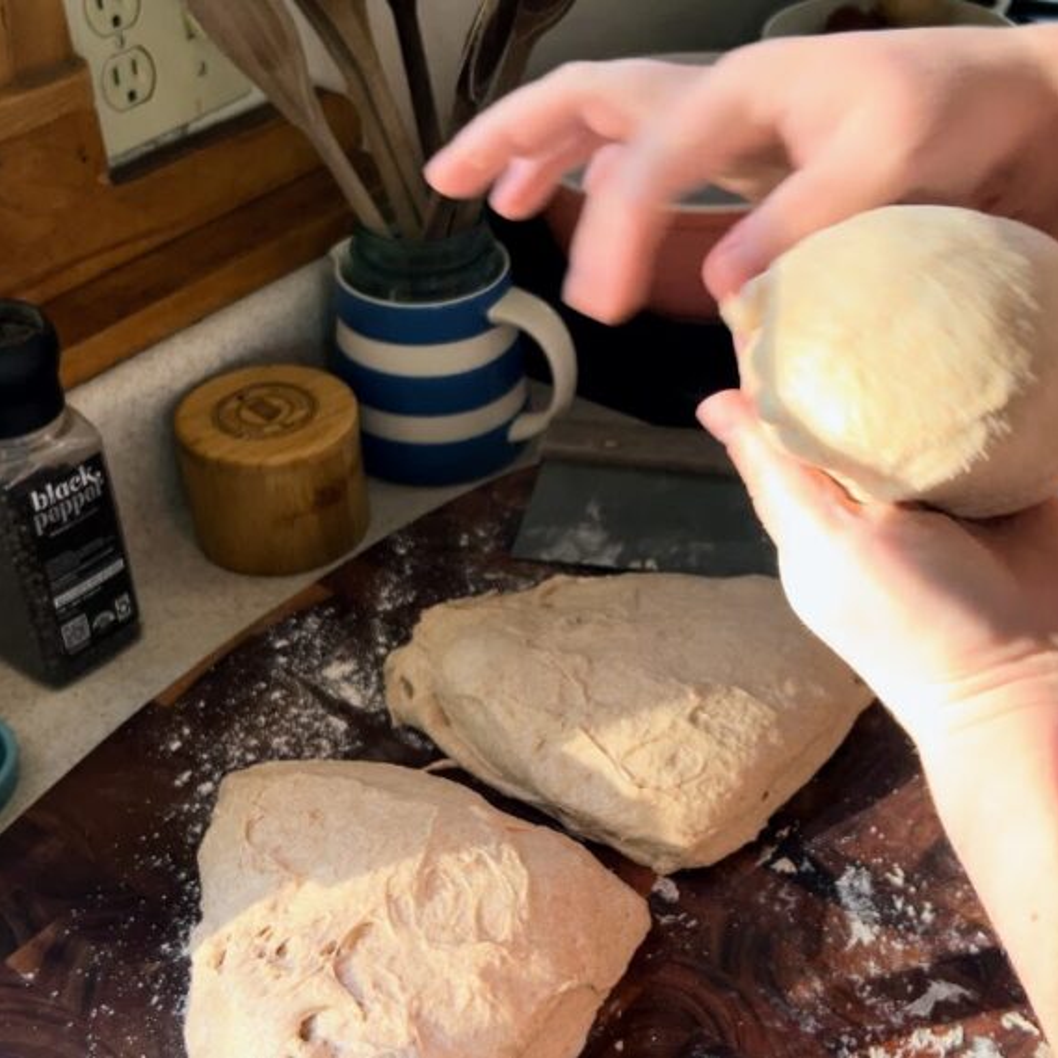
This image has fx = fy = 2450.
Q1. Say which is nearer to the lens: the round dough ball or the wooden spice jar.
A1. That would be the round dough ball.

Q2. So how far away from us is the black pepper shaker in this picture? A rough figure will do.
A2. 36 in, roughly.

Q3. i need the depth for the surface at (47, 192)
A rough figure will do.
A3. Around 38 in.

